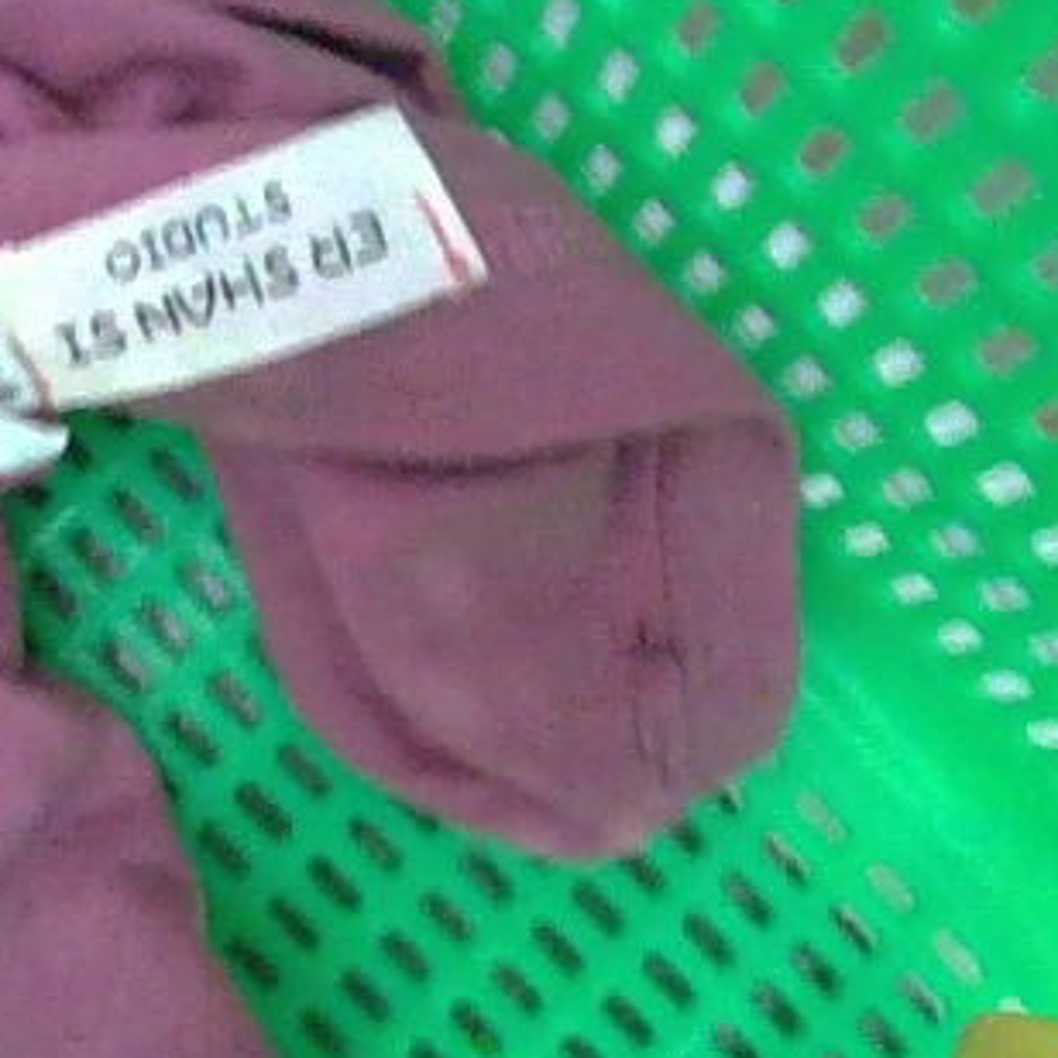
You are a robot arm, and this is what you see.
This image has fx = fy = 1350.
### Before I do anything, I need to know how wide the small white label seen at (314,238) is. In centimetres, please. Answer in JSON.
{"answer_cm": 1.6}

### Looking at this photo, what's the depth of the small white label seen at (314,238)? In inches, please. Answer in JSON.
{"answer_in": 4.4}

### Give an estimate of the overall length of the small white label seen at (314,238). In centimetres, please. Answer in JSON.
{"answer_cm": 3.9}

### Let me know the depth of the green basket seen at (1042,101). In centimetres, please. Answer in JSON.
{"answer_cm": 8.6}

